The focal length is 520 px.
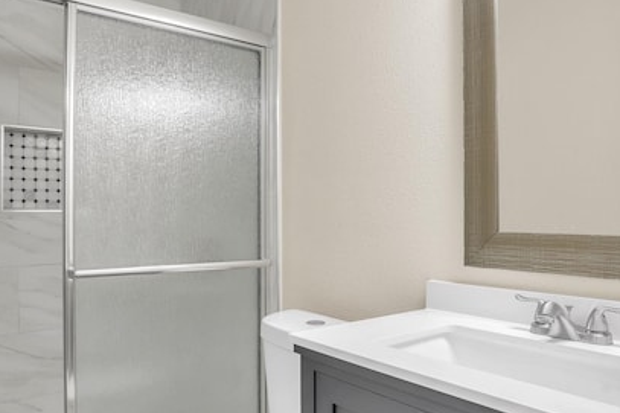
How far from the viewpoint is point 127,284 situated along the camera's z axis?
1.74 m

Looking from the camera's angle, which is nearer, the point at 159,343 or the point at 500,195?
the point at 500,195

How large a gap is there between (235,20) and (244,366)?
1.52 metres

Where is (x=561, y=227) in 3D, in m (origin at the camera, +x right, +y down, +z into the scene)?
(0.57, 0.05, 1.21)

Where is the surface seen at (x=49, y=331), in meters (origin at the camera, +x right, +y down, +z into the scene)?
(-1.23, 0.59, 2.37)

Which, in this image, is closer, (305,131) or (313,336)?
(313,336)

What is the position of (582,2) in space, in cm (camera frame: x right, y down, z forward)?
(61, -46, 120)

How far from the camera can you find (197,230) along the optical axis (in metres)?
1.91

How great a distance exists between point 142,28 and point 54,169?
3.26 ft

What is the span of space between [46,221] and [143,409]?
110 cm

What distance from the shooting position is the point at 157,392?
70.8 inches

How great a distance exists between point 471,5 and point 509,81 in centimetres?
24

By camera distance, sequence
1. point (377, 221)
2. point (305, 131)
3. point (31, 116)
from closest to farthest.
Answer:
1. point (377, 221)
2. point (305, 131)
3. point (31, 116)

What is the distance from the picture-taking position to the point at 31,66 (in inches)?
92.7

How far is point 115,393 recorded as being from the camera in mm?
1699

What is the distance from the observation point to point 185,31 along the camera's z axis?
191 centimetres

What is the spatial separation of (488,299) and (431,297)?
173mm

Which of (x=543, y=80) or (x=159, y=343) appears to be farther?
(x=159, y=343)

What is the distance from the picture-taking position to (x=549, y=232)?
1.23 meters

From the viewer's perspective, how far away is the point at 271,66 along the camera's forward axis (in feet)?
6.95

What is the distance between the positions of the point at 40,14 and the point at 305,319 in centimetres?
190

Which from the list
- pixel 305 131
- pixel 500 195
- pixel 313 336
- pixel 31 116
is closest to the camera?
pixel 313 336

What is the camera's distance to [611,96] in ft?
3.73
